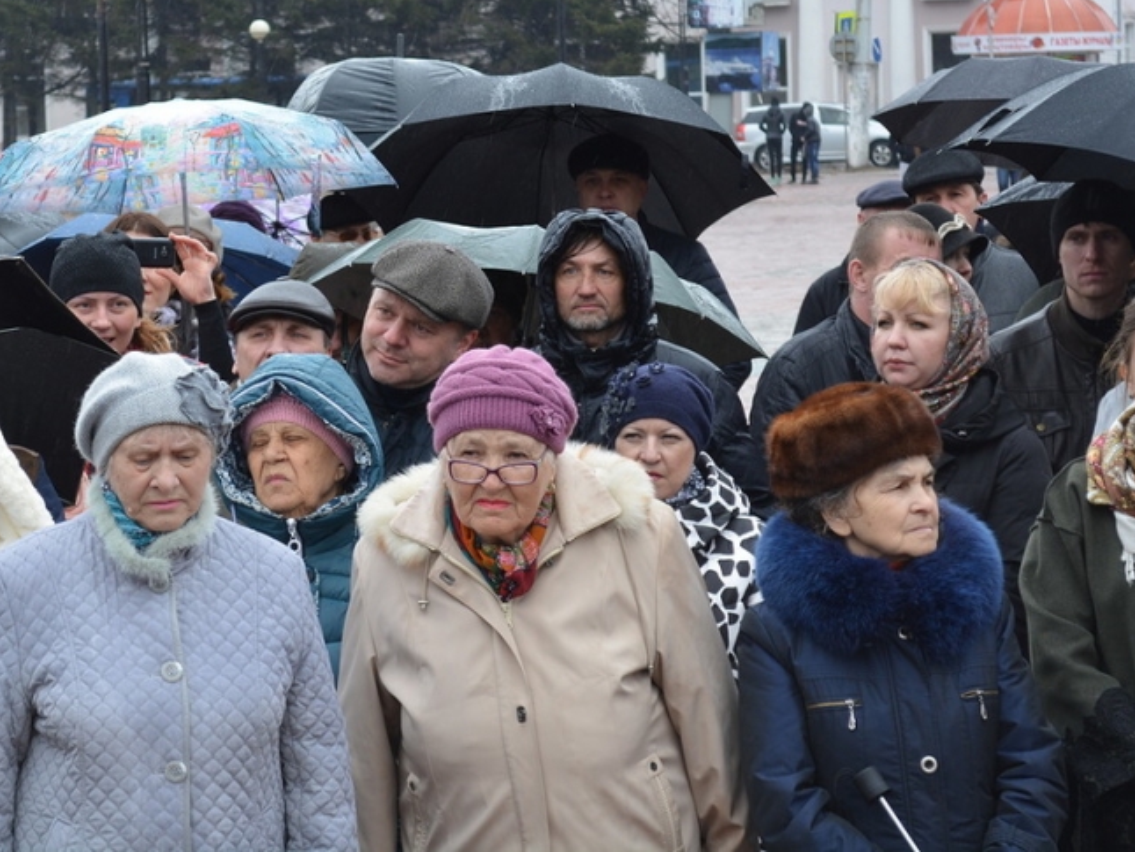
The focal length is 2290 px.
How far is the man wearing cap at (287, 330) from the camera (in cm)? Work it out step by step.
Endpoints: (232, 339), (333, 309)
Real span: about 27.8 cm
Apparent span = sqrt((333 - 232)^2 + (339 - 309)^2) = 105 px
Distance = focal length * real span / apparent span = 2290 * 27.8 / 105 = 606.3 cm
